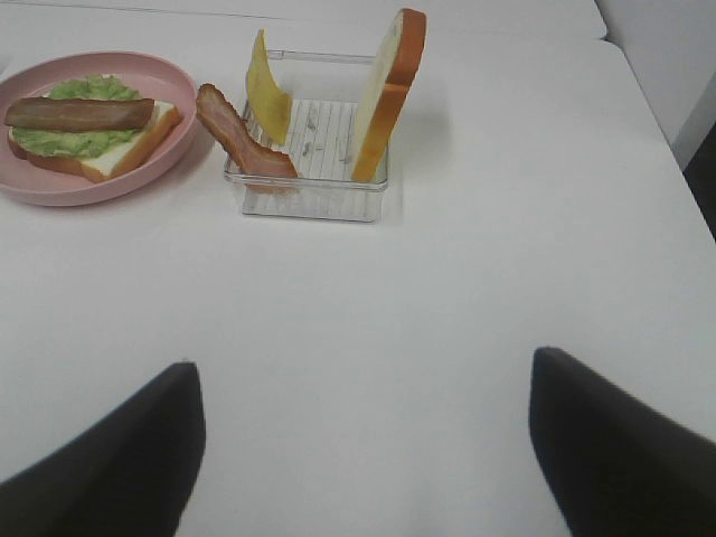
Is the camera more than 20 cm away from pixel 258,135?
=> Yes.
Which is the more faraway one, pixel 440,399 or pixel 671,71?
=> Pixel 671,71.
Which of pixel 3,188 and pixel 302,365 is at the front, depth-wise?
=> Pixel 302,365.
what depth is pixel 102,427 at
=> Around 8.9 cm.
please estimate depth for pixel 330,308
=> Around 41.8 cm.
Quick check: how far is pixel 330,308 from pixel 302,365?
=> Around 5.1 cm.
